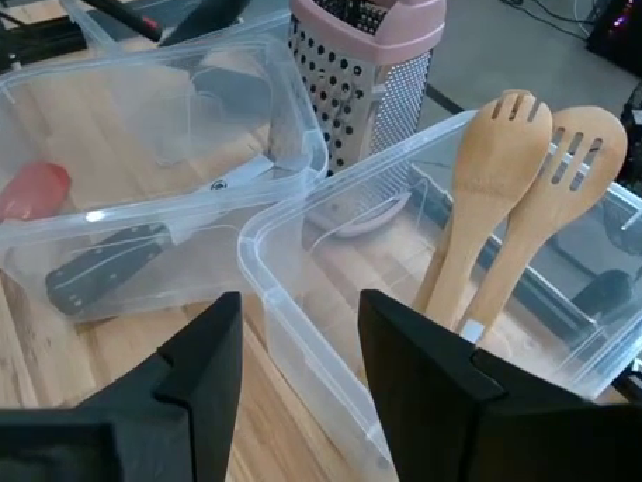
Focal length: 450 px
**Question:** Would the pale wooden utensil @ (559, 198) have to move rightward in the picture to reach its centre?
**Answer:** no

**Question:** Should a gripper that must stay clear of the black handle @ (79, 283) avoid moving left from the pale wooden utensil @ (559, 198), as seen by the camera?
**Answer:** yes

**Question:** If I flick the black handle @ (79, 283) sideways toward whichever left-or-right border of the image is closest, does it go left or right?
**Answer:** left

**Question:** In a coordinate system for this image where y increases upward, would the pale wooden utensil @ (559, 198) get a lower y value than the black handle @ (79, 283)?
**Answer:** no

